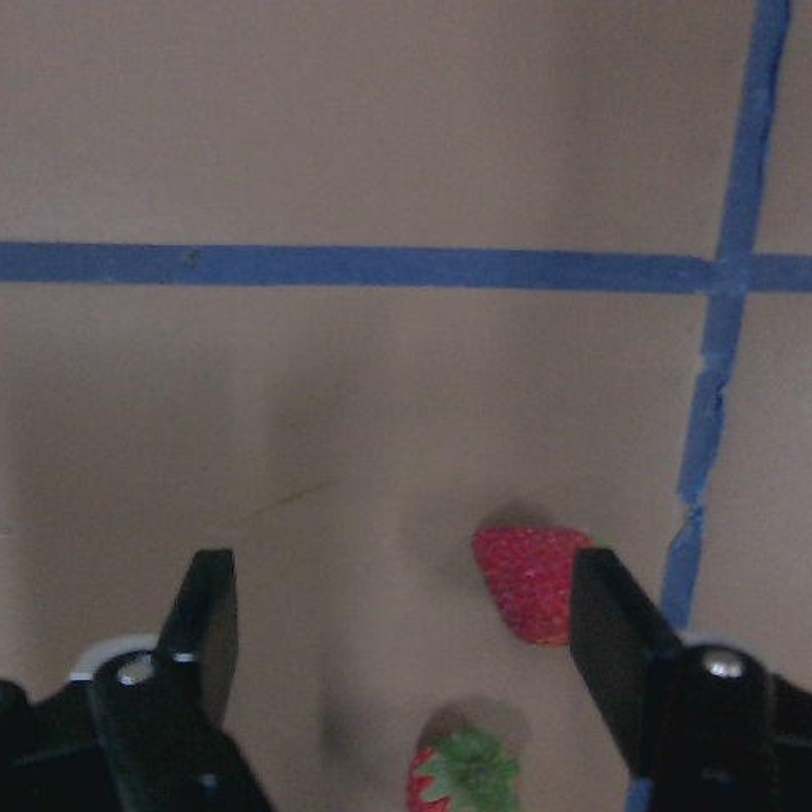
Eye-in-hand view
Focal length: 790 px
Input: In tool terms, how much left/right and up/down until the tool tip points at the small red green-capped strawberry located at (466, 773)? Report lengths in cm. A rough figure will do.
Output: 2 cm to the right, then 7 cm down
Input: fingertips to the small red green-capped strawberry located at (466, 773), forward component along the approach axis only? Report lengths in cm. A rough figure will do.
Output: 4 cm
